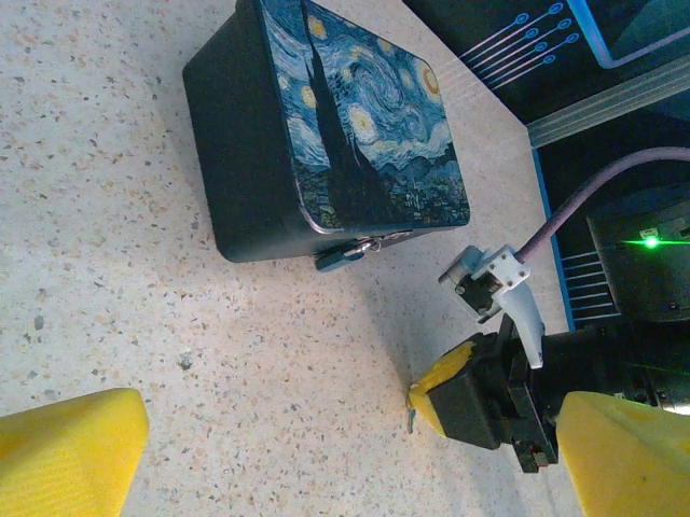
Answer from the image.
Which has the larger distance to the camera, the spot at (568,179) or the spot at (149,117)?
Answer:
The spot at (568,179).
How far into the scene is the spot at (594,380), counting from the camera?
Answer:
24.0cm.
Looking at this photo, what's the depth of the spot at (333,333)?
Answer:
28.3cm.
